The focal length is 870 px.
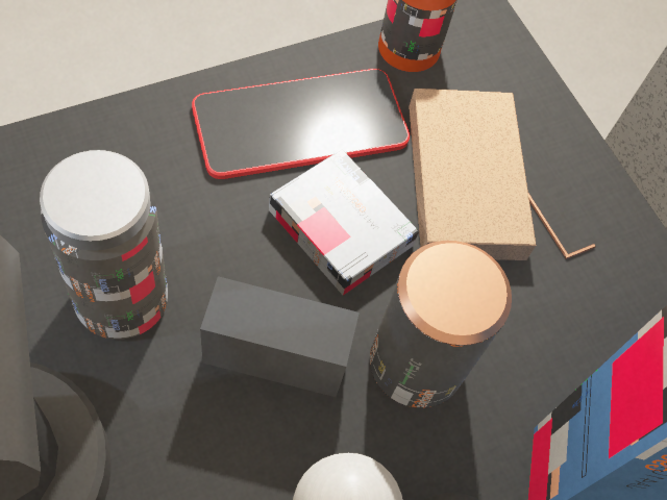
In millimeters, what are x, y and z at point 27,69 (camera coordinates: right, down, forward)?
(-556, -329, 1576)

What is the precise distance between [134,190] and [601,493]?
301 mm

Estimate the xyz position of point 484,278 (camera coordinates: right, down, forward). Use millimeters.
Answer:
(86, 16, 497)

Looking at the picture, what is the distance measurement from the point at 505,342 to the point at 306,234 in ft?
0.525

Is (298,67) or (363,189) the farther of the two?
(298,67)

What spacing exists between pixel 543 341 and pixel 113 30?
1.262m

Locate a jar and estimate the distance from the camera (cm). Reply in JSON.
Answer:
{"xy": [105, 242], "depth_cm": 46.7}

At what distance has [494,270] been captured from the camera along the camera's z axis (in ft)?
1.641

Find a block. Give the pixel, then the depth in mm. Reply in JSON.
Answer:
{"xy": [277, 336], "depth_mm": 534}

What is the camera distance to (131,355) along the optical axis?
0.580 metres

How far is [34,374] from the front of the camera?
0.531 metres

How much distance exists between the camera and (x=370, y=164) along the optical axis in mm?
673

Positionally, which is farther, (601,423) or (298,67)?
(298,67)

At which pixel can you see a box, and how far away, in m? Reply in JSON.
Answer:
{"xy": [470, 172], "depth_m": 0.649}

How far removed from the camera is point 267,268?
2.039 ft

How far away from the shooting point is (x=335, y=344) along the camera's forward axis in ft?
1.759

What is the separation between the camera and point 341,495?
1.596 feet

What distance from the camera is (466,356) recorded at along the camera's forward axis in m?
0.500

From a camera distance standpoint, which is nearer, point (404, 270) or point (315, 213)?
point (404, 270)

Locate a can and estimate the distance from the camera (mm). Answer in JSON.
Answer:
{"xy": [439, 322], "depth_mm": 481}

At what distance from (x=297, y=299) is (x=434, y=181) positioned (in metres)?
0.158
